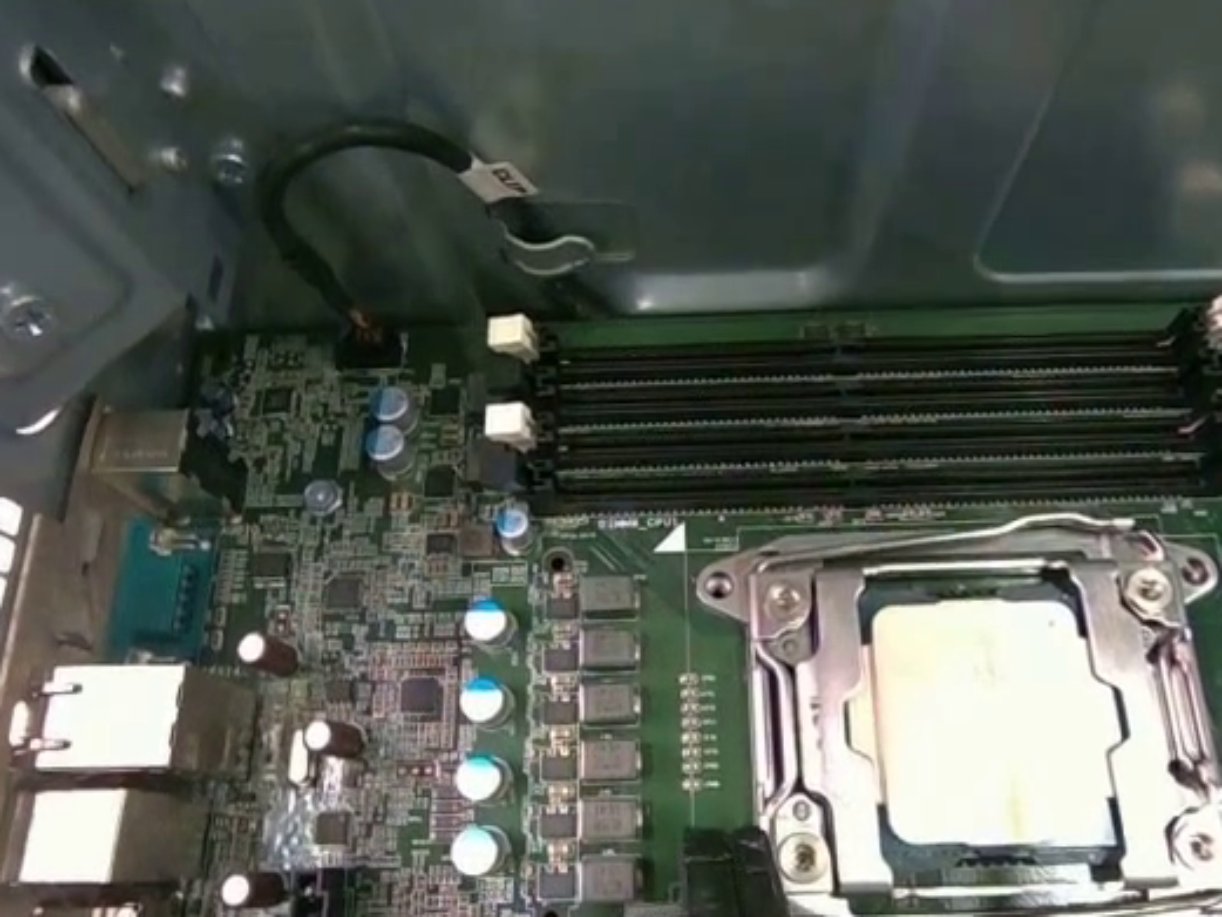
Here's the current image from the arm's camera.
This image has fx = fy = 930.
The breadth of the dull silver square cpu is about 1.8 inches.
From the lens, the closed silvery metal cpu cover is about 6.7 inches away.
